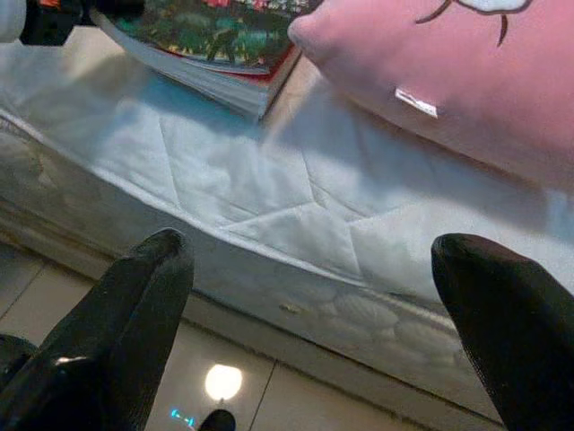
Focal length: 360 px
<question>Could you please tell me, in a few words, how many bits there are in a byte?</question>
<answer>Eight bits</answer>
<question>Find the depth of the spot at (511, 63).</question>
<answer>About 20.8 centimetres.</answer>
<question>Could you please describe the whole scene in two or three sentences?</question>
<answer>A gripper's two black fingers reach in over the edge of a mattress with a pale quilted surface. Several items rest on the mattress, including something soft and pink at the upper right and a stack of pages with a colourful cover at the top. Below the mattress is a tiled floor.</answer>
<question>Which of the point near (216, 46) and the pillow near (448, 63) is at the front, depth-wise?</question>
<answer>The closer one is the pillow.</answer>
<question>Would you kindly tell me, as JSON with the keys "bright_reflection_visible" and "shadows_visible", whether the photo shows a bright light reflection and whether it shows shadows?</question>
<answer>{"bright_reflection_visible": true, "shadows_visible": true}</answer>
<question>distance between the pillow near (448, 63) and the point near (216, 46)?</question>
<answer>Around 15.9 centimetres, point to point.</answer>
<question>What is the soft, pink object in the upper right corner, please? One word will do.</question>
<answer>Pillow</answer>
